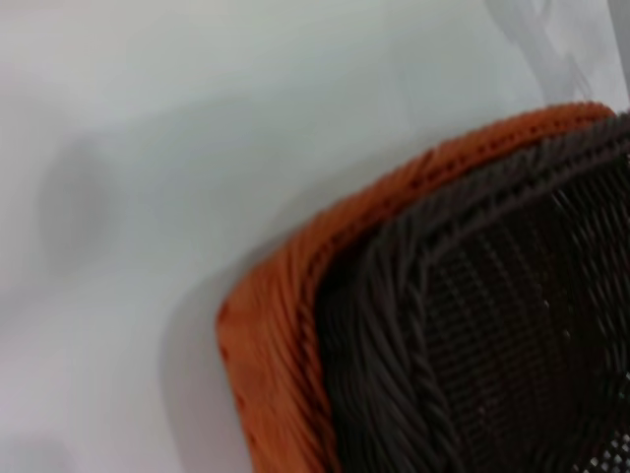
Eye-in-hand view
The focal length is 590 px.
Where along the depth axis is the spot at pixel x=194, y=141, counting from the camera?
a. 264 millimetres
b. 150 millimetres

a

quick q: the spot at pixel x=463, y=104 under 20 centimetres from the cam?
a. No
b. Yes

a

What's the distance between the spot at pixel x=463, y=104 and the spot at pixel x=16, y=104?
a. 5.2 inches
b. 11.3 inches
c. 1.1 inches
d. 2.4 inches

b

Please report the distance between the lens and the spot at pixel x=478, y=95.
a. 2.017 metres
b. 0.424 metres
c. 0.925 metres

b

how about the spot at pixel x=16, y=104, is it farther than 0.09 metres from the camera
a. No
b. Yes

b

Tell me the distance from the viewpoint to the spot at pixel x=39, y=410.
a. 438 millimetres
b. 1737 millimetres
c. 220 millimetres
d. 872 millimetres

c

